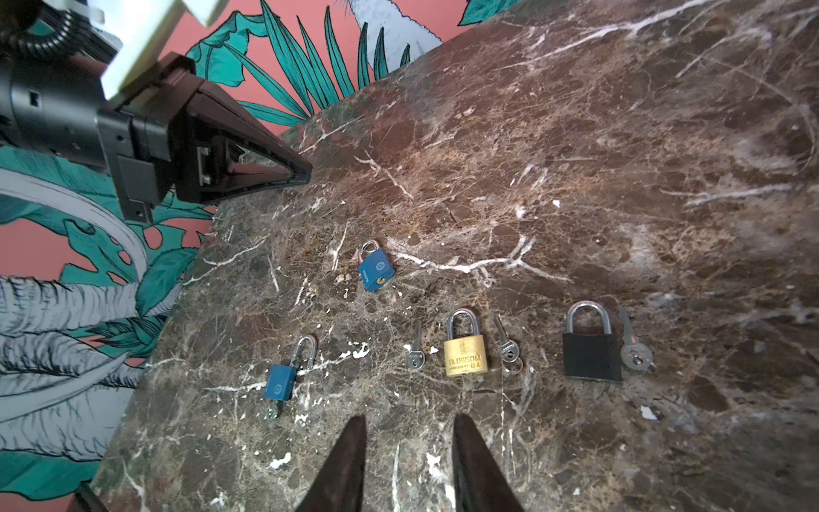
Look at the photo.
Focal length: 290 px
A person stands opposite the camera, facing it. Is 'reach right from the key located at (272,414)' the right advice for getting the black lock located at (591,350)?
no
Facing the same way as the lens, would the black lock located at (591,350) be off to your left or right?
right
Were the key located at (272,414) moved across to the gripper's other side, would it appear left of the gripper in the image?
no
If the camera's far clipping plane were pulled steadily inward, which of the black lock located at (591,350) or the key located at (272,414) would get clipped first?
the key
